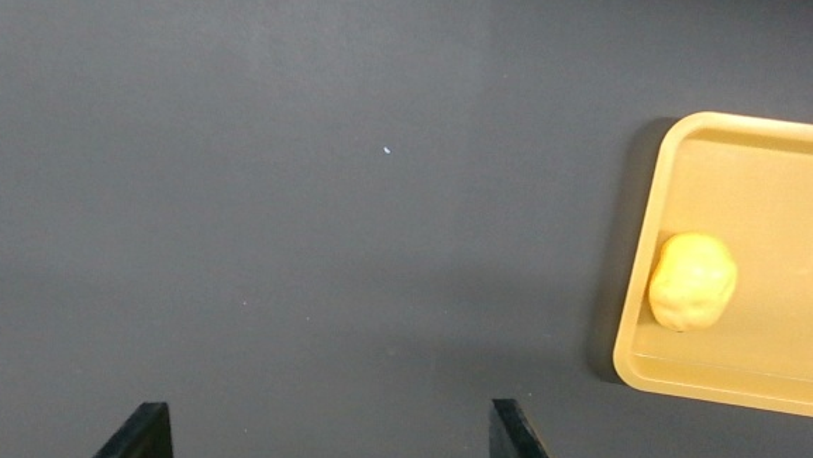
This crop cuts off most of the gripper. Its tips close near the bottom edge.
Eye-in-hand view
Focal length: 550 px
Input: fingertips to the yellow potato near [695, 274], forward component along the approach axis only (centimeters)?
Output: 30.9 cm
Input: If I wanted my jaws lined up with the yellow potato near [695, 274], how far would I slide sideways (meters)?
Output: Right 0.296 m
